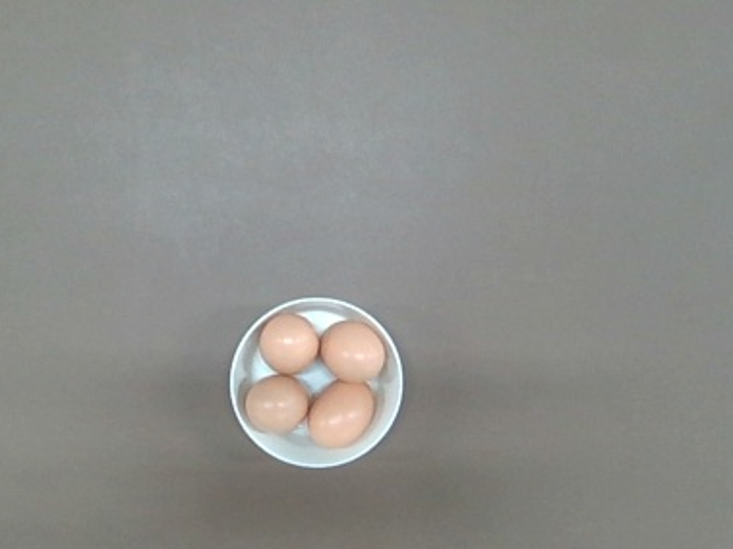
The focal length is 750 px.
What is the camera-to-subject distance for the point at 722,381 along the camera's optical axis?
0.587 meters

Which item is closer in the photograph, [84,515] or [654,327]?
[84,515]

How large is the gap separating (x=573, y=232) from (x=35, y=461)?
43.9 centimetres

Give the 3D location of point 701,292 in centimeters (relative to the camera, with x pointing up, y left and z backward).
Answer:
(-1.5, -24.7, -58.3)

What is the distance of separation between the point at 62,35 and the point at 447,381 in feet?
1.246

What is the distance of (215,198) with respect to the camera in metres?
0.546

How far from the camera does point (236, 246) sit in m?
0.549

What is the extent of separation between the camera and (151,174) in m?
0.541

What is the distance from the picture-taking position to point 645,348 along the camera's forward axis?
581 mm

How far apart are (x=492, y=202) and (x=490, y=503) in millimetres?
228

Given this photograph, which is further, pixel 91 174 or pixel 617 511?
pixel 617 511

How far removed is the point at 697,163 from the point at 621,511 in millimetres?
267

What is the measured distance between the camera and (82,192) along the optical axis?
53.6 cm

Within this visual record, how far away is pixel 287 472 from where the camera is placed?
0.559 meters

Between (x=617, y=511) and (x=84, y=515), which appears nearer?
(x=84, y=515)

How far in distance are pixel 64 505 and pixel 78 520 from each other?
16 millimetres

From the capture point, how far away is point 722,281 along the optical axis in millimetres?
584

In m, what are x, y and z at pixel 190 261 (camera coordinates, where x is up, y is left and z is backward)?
(0.009, 0.131, -0.546)

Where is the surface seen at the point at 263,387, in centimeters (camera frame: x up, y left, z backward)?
(-7.9, 7.1, -51.1)

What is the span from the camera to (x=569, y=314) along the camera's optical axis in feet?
1.884

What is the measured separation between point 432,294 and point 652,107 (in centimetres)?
20.9
